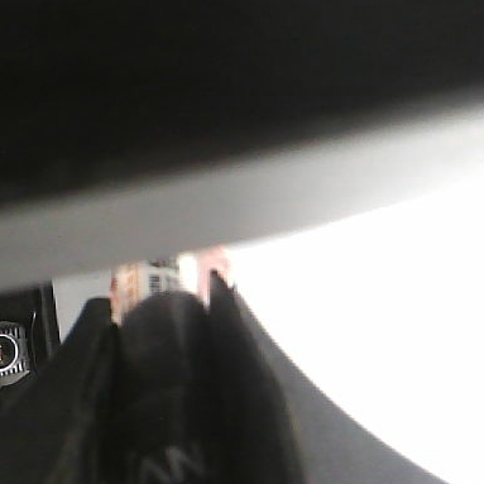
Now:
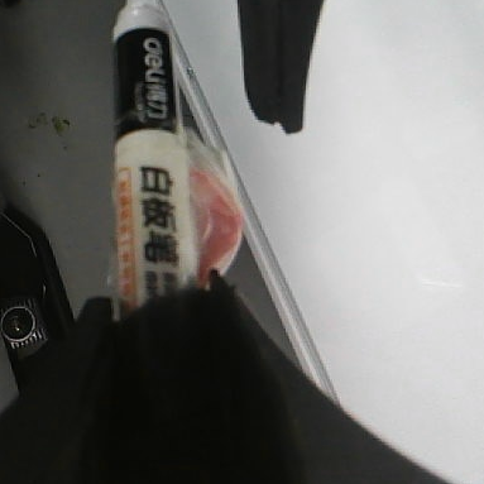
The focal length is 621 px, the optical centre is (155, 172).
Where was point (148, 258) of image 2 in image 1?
moved
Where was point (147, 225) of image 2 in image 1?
moved
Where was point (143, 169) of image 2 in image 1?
moved
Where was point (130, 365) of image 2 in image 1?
on the gripper
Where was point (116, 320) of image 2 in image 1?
on the gripper
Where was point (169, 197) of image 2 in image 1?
moved
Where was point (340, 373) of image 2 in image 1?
out of view
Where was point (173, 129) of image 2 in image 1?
moved
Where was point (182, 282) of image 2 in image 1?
moved
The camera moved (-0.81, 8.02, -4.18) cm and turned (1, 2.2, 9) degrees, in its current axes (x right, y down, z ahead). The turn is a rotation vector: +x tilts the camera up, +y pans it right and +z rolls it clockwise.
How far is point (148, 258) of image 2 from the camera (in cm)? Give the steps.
Match in image 1: it moved, so can't triangulate
Depth by eye ≈ 11.7 cm
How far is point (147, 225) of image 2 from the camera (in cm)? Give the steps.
Match in image 1: it moved, so can't triangulate
Depth by eye ≈ 12.1 cm
